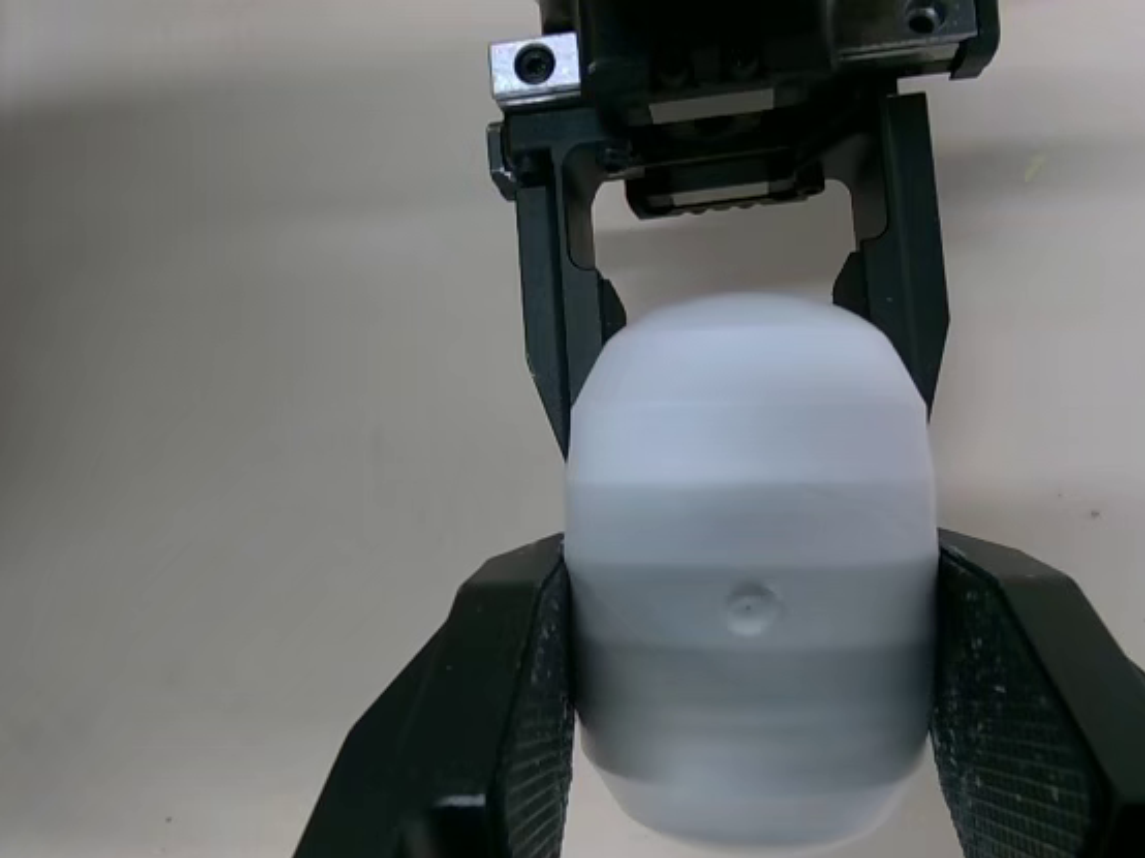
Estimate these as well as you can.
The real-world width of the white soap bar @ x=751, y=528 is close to 38mm.
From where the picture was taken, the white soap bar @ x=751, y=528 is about 78mm away.
